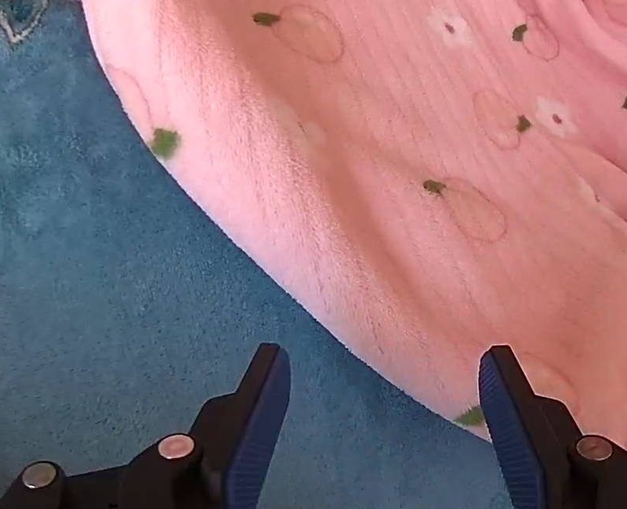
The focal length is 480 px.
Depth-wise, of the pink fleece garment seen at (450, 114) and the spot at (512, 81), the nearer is the pink fleece garment seen at (450, 114).
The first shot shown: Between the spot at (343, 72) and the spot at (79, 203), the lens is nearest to the spot at (79, 203).
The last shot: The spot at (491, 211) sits 212 mm from the camera.
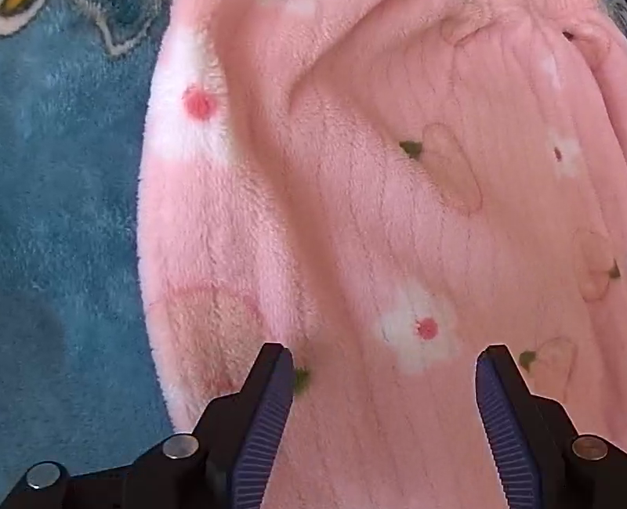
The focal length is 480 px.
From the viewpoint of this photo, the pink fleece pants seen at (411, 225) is 166 mm away.
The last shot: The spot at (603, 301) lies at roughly 229 mm from the camera.
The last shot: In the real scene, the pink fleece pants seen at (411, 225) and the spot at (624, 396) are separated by 176 mm, point to point.
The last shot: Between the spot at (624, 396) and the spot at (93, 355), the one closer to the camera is the spot at (93, 355).
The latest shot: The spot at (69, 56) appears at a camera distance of 127 mm.
